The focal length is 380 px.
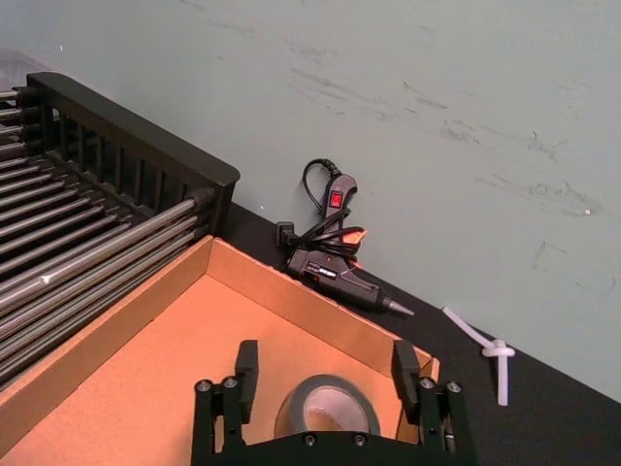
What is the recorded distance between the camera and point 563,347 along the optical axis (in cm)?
36.0

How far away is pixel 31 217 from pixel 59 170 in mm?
78

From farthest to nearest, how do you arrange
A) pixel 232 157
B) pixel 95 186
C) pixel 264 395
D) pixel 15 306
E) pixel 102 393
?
pixel 232 157 > pixel 95 186 > pixel 264 395 > pixel 102 393 > pixel 15 306

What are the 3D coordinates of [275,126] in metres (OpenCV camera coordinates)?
(-0.037, -0.109, 0.372)

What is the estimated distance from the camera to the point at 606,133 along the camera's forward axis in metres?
0.274

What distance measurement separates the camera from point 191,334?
0.908 ft

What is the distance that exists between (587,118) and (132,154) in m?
0.350

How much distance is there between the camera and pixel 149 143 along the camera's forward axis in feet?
0.982

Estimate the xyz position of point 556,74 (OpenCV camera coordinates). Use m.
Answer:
(0.173, -0.117, 0.270)

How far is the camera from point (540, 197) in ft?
1.016

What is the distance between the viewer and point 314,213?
0.397m

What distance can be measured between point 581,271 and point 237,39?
1.207 feet

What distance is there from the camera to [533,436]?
0.988ft

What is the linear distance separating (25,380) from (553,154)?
36.7cm

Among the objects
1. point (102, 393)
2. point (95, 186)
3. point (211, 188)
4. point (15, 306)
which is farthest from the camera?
point (95, 186)

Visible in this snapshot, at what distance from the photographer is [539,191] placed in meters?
0.308

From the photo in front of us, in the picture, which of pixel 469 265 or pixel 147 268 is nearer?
pixel 147 268

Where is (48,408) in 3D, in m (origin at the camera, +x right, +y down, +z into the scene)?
(-0.143, 0.092, 0.205)

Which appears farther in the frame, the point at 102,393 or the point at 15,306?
the point at 102,393

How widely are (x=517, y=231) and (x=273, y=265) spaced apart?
22.1cm

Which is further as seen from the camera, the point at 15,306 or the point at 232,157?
the point at 232,157

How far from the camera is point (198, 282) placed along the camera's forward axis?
319 mm

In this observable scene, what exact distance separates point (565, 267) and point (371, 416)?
0.225 m
